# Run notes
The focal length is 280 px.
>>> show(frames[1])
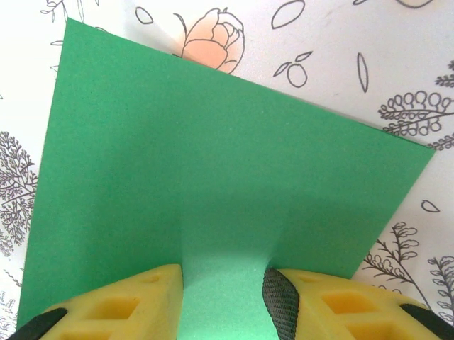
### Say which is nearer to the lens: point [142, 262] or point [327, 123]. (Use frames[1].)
point [327, 123]

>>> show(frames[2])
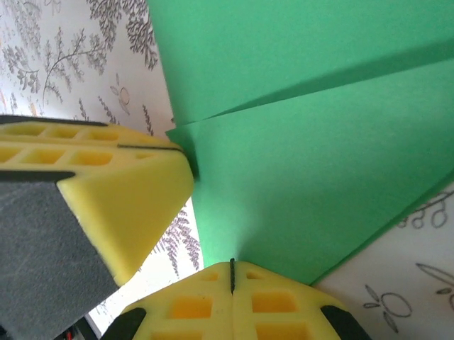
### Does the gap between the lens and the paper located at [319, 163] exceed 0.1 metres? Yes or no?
no

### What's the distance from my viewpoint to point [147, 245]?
0.081 metres

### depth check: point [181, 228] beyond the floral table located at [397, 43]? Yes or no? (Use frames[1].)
yes

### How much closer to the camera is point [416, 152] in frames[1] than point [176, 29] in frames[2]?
0.025 metres

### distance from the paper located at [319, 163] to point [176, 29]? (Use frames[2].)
0.062 metres

